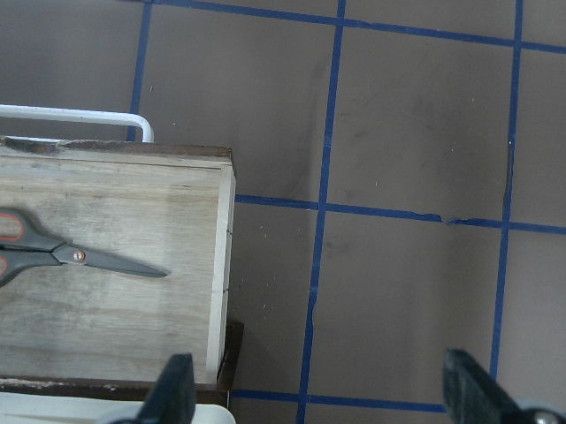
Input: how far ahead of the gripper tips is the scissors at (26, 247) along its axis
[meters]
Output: 0.207
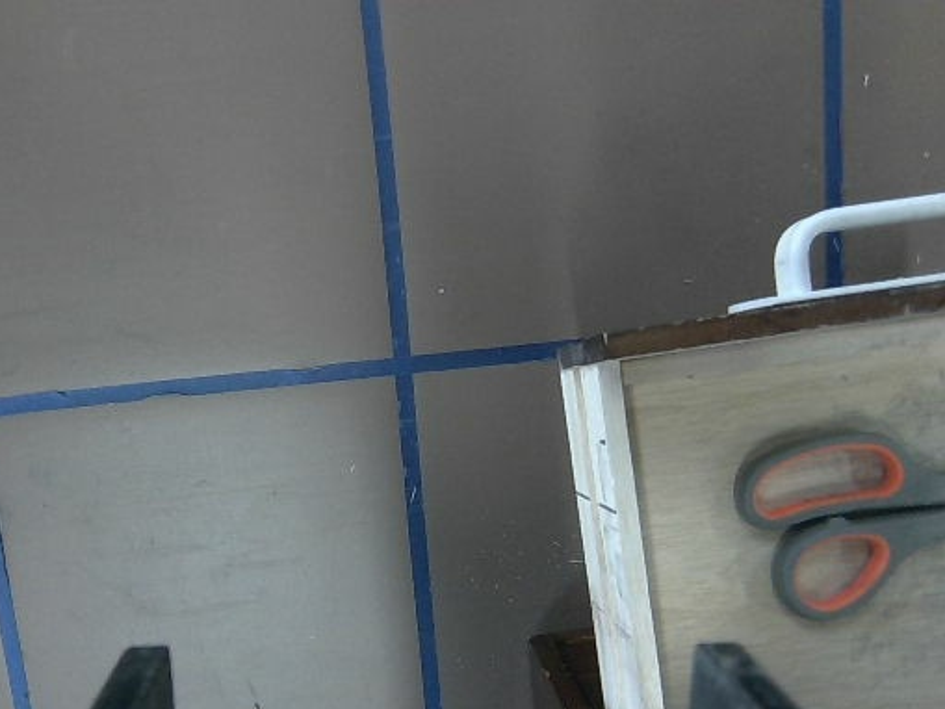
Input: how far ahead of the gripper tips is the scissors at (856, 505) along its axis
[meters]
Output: 0.208
